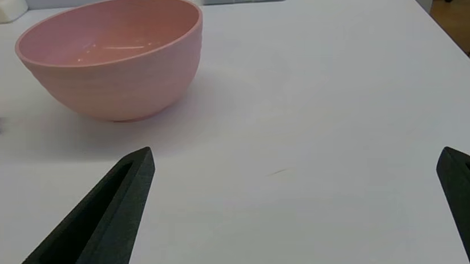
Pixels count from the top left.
**Question:** I'm wondering whether the pink bowl is less wide than 7 cm.
a. No
b. Yes
**Answer:** a. No

